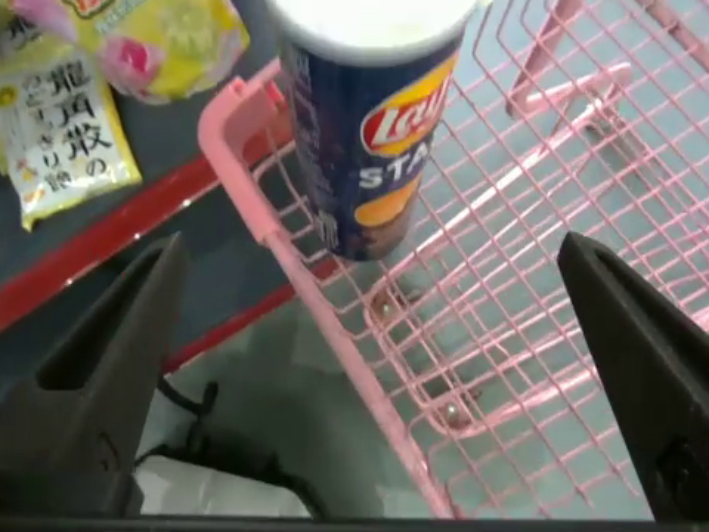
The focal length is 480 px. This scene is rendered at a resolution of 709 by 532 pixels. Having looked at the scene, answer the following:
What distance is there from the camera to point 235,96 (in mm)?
245

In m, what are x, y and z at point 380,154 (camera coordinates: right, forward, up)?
(0.011, 0.198, 0.045)

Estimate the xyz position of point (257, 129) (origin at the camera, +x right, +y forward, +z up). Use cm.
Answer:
(-5.4, 26.8, 7.6)

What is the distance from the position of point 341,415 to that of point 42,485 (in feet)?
2.90

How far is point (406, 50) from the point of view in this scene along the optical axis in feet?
0.47

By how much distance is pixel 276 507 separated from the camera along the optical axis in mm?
709

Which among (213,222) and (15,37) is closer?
(15,37)

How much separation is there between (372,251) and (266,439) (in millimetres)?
720

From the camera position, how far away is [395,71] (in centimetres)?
15.1

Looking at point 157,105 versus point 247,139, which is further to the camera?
point 157,105

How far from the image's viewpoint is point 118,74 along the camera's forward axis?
1.465 feet

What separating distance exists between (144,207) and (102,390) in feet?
1.51

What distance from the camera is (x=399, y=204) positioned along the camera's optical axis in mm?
258

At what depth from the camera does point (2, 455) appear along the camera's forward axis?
0.206 ft

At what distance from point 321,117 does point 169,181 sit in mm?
351

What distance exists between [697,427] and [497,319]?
0.85 meters

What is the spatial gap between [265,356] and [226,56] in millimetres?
597

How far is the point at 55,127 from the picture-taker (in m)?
0.48

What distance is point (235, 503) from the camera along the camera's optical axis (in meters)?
0.71

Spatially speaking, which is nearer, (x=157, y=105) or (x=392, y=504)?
(x=157, y=105)

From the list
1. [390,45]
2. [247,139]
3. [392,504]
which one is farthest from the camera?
[392,504]

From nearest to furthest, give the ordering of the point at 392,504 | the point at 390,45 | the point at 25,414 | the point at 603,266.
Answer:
the point at 25,414 < the point at 603,266 < the point at 390,45 < the point at 392,504

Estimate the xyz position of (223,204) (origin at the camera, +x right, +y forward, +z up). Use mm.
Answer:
(-245, 900, 114)
